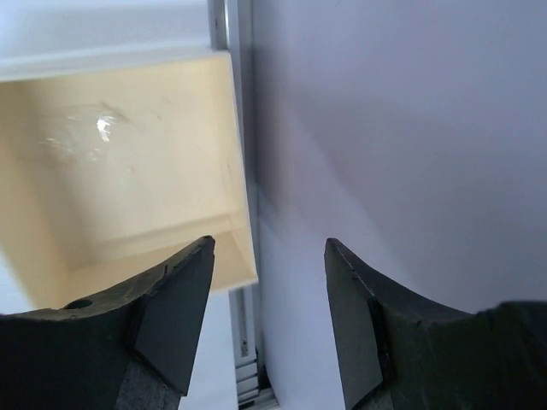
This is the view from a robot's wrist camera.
(1) What's the difference between how far the spot at (x=149, y=191) is and how far the spot at (x=470, y=61) is from the camera? In centimetres, please.
Solution: 18.4 cm
(2) Which is at less depth: the spot at (x=279, y=87) or the spot at (x=104, y=209)?
Solution: the spot at (x=279, y=87)
(3) From the camera, how far is the spot at (x=101, y=128)? In centimetres, please.
Solution: 25.0 cm
(4) What is the true 3D distance from the spot at (x=470, y=61) to the spot at (x=104, y=209)? In centimetres, please.
Solution: 27.4 cm
(5) The spot at (x=490, y=249) or the spot at (x=204, y=371), which one's closer?
Solution: the spot at (x=490, y=249)
